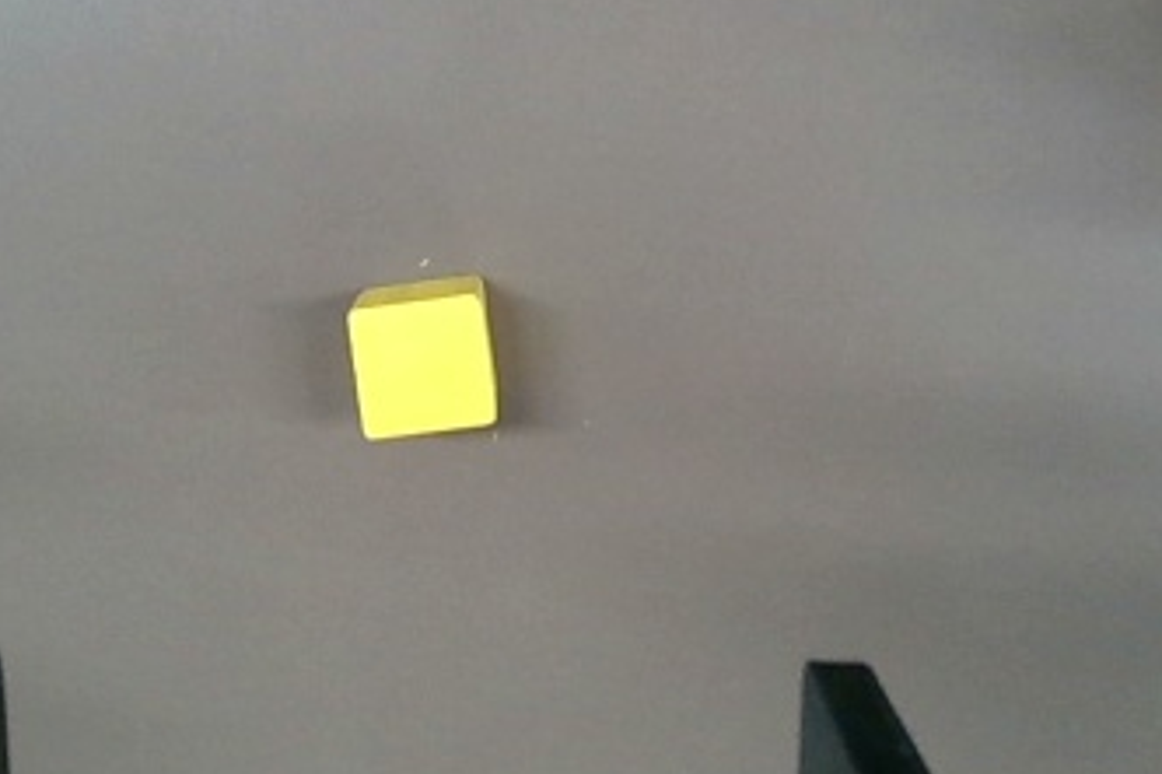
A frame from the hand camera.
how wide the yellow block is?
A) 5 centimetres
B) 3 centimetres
A) 5 centimetres

